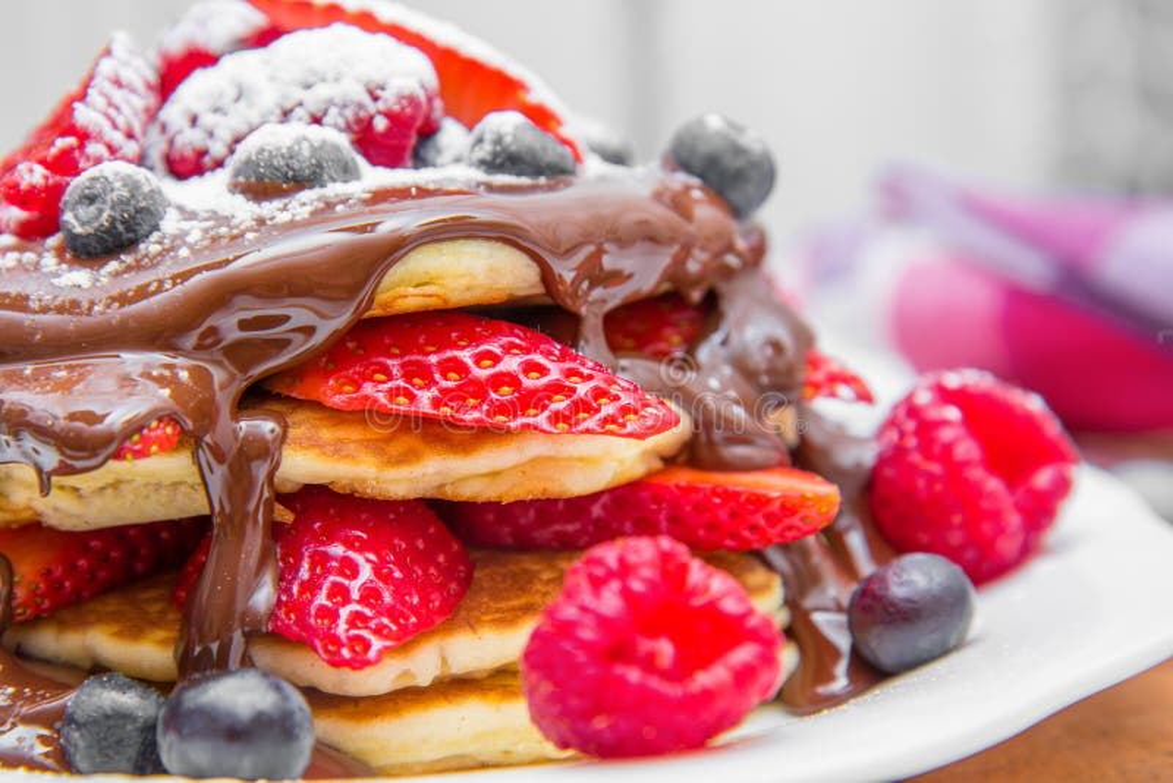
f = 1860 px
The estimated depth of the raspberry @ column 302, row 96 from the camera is 16.9 centimetres.
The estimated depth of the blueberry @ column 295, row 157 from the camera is 16.2 centimetres.
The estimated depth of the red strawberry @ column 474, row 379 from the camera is 15.6 centimetres.
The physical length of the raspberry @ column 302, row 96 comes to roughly 2.6 centimetres.
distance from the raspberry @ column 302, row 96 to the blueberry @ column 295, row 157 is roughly 1.0 centimetres
